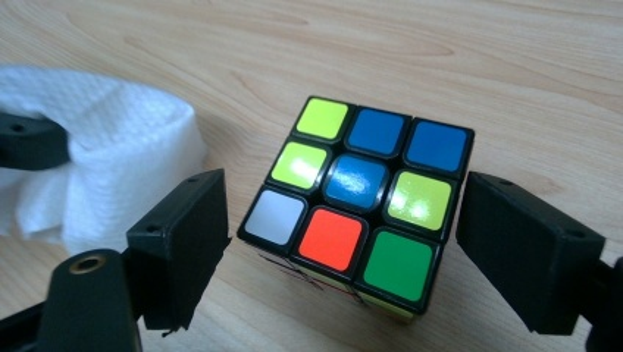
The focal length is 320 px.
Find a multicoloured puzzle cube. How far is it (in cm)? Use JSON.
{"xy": [348, 217], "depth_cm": 9.8}
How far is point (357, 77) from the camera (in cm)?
18.7
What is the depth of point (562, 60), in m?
0.16
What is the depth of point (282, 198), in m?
0.09
